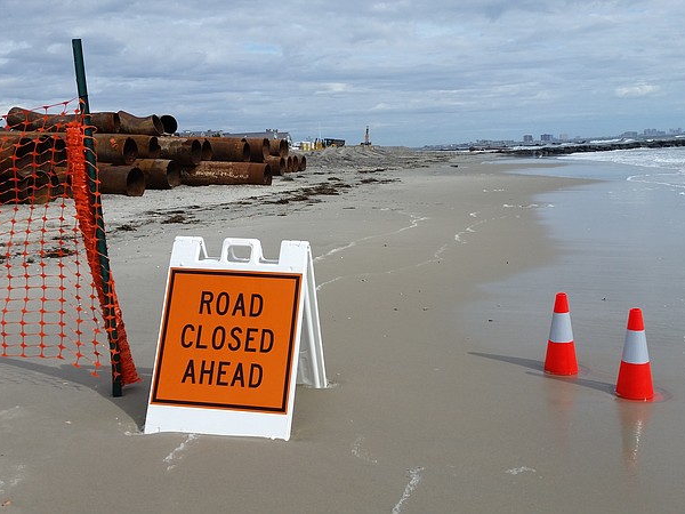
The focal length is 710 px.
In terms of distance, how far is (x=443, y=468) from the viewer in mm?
3236

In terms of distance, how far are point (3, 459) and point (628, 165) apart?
38947 millimetres

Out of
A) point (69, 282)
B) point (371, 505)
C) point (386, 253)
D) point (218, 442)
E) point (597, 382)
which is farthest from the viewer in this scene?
point (386, 253)

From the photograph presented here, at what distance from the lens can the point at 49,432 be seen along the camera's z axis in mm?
3716

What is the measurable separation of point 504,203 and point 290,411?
45.1 feet

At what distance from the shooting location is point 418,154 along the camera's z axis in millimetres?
74980

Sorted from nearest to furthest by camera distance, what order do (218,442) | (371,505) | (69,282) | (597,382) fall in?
(371,505), (218,442), (597,382), (69,282)

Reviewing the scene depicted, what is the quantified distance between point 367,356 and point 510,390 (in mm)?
1093

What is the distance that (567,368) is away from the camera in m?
4.50

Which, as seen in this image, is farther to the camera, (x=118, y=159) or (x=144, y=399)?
(x=118, y=159)

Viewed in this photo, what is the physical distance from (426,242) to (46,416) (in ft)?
22.7

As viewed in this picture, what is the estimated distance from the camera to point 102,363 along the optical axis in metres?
4.90

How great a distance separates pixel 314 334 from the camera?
4139 mm

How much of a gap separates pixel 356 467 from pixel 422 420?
65cm

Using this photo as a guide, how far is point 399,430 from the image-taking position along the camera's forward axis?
12.0 feet

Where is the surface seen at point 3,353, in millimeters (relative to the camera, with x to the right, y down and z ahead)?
(-2371, 677, 5104)

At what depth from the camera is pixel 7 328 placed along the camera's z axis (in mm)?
5800

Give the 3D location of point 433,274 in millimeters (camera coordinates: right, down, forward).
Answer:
(1001, 195, 7824)

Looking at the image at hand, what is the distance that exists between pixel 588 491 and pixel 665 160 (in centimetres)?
4232

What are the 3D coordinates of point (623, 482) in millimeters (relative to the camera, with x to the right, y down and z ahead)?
(1236, 991, 3084)

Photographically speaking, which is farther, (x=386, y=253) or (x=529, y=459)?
(x=386, y=253)

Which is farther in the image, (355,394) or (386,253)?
(386,253)

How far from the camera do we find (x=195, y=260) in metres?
3.99
